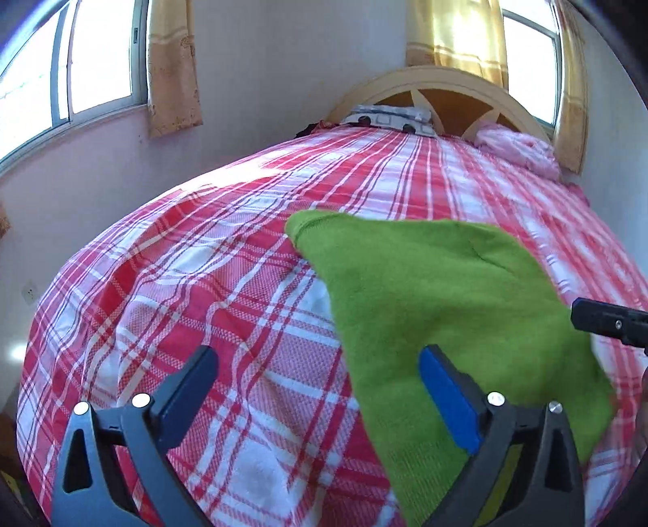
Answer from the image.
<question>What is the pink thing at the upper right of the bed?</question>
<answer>A pink pillow</answer>
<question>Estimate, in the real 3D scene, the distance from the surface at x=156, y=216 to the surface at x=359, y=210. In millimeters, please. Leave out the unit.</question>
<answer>303</answer>
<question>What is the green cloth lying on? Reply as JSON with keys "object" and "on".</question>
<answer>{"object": "green cloth", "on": "bed"}</answer>
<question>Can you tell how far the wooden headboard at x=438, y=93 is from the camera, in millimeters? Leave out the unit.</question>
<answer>1183</answer>
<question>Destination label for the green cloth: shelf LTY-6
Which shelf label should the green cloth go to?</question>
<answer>The green cloth should go to shelf LTY-6.</answer>
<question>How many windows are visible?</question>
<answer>There are two windows visible.</answer>
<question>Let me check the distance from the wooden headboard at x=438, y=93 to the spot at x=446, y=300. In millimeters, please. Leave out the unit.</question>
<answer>1801</answer>
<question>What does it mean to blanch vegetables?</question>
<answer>Boil briefly, then cool in ice water</answer>
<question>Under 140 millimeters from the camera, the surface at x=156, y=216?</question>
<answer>No.</answer>
